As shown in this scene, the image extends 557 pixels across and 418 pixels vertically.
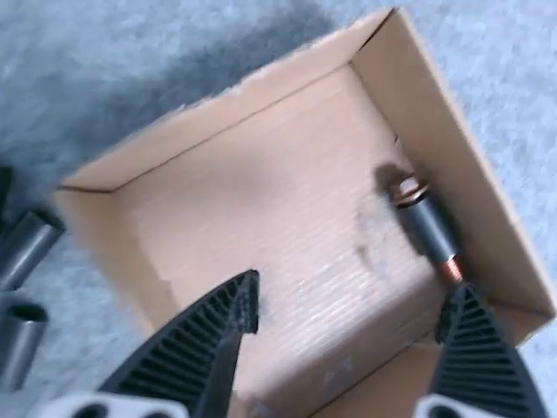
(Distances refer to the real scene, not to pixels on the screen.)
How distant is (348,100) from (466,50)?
77mm

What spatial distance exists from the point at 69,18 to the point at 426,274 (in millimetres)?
223

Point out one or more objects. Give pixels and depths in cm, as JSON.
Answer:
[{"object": "box", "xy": [261, 217], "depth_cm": 20.2}]

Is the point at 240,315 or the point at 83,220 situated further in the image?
the point at 83,220

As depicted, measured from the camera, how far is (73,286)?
0.614ft

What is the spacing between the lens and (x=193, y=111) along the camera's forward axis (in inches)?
6.01

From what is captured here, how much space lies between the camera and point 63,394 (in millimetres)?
185

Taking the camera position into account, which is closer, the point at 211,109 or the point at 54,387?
the point at 211,109

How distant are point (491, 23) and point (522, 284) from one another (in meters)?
0.151

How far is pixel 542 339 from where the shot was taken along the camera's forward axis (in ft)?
0.743

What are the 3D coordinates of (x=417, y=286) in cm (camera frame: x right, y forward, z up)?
(7.0, 21.3, -4.2)

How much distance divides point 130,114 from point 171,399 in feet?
0.499

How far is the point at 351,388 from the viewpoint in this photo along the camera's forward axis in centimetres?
20.6

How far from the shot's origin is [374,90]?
21.0cm

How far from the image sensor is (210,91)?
0.201 metres

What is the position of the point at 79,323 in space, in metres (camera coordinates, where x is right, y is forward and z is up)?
(-0.099, 0.187, -0.054)

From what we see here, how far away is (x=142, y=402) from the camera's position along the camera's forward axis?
74mm

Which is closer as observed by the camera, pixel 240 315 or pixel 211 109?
pixel 240 315
